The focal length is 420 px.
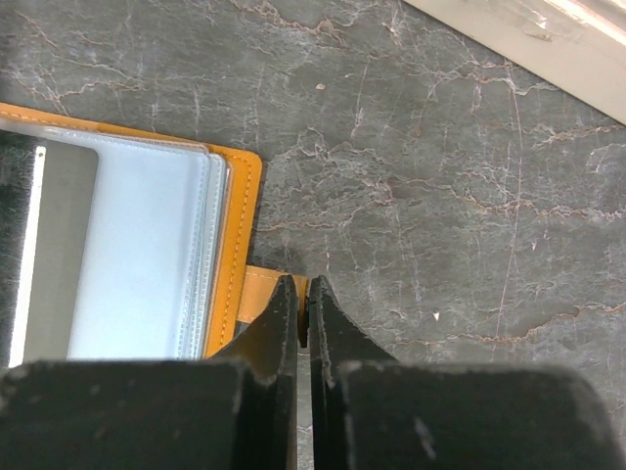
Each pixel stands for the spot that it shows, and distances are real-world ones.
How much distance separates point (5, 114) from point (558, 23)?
19.2 centimetres

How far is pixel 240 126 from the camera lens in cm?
16.0

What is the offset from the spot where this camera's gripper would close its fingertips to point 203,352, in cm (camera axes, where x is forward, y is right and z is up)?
(0.7, -3.8, -2.6)

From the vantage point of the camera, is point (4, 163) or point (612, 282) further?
point (612, 282)

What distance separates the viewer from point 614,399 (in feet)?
0.713

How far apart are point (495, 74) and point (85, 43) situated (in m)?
0.163

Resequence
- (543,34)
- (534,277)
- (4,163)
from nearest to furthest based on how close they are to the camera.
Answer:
(4,163) → (543,34) → (534,277)

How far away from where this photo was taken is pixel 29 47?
0.142m

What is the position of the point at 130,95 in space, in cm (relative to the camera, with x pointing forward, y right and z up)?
(15.1, -6.5, 5.0)

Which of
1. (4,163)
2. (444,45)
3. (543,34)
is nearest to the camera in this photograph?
(4,163)

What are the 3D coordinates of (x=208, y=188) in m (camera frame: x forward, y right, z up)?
(0.150, -0.037, 0.016)

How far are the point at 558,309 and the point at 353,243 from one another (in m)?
0.110

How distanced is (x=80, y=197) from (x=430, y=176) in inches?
5.31

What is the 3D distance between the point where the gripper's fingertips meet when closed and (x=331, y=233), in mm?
31

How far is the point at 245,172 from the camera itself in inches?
6.12

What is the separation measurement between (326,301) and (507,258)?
4.51 inches

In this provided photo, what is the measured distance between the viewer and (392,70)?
172 millimetres

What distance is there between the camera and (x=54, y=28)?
143 mm

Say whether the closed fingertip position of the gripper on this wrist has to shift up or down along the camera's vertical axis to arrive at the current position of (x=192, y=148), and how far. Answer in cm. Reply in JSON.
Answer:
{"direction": "up", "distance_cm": 4.8}

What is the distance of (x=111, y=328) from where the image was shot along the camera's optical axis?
0.485 feet

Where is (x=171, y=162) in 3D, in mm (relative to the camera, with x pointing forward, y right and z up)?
(146, -49, 25)

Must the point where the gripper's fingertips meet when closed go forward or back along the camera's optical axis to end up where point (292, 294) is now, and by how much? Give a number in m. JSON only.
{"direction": "back", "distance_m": 0.027}

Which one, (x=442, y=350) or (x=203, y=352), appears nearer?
(x=203, y=352)

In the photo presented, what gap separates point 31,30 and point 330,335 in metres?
0.143

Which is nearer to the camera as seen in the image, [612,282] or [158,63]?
[158,63]

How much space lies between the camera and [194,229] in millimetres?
150

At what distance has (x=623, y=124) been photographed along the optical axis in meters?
0.201
